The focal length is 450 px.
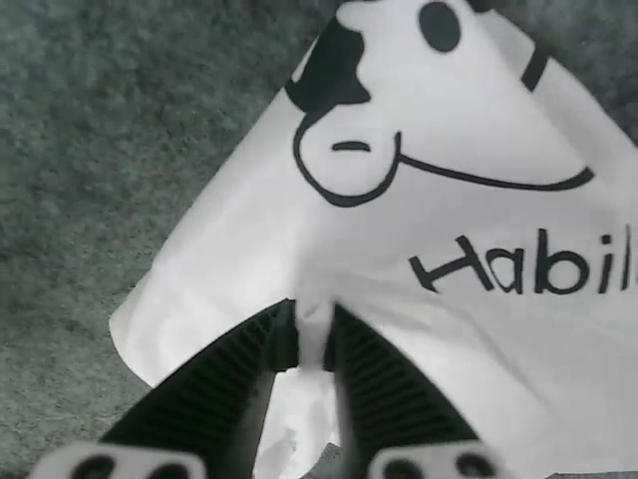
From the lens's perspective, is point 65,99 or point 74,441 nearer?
point 65,99

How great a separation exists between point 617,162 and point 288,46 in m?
0.095

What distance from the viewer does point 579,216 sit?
0.123 m

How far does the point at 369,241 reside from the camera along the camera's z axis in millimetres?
130

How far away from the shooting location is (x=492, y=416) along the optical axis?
0.149 m

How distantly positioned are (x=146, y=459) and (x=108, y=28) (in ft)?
0.385

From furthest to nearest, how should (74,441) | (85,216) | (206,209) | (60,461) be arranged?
(74,441)
(85,216)
(206,209)
(60,461)

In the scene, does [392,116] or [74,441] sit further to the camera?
[74,441]

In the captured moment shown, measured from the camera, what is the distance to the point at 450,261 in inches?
5.15

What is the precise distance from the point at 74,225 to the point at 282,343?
0.096m

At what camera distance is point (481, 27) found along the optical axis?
0.358 feet

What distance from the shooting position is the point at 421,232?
128mm

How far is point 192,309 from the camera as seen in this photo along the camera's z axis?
0.464 ft

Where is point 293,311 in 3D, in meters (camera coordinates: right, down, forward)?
(-0.006, 0.022, 0.129)

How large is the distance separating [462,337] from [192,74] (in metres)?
0.114

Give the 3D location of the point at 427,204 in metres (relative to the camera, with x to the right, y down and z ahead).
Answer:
(0.031, -0.009, 0.124)

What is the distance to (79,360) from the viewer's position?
198 millimetres

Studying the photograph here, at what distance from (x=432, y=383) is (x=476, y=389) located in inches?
2.24

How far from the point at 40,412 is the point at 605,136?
0.835 ft

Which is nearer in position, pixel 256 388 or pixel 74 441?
pixel 256 388

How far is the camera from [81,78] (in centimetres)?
13.9

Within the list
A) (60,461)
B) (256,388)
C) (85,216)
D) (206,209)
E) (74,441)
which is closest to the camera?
(60,461)

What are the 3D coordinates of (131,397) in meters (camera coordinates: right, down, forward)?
(-0.085, 0.074, 0.209)
